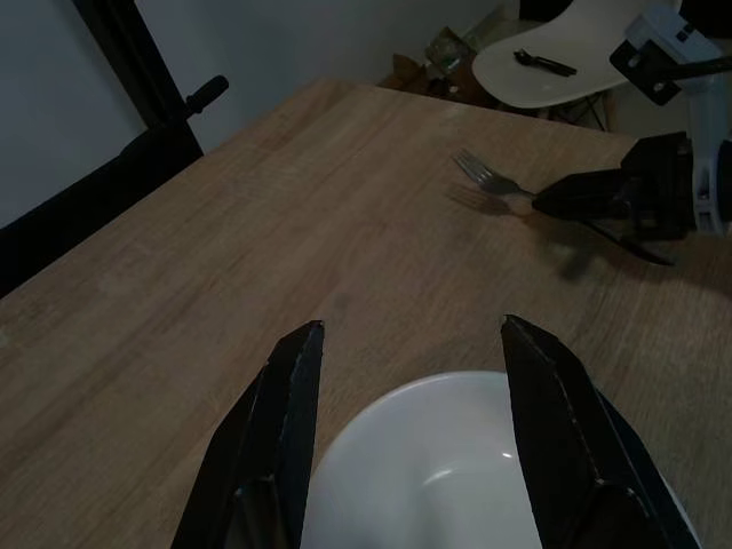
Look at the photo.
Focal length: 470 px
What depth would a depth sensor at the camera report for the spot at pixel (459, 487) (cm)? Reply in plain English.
About 23.9 centimetres from the camera.
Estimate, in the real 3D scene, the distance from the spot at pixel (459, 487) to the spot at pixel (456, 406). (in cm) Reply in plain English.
That's roughly 4.0 centimetres.
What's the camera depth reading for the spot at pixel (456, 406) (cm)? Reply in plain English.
Estimated at 24.9 centimetres.
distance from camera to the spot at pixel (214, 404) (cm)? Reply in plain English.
It's roughly 29.5 centimetres from the lens.
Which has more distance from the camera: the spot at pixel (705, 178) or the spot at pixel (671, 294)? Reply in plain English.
That's the spot at pixel (671, 294).
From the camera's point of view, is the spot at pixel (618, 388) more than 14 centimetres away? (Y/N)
Y
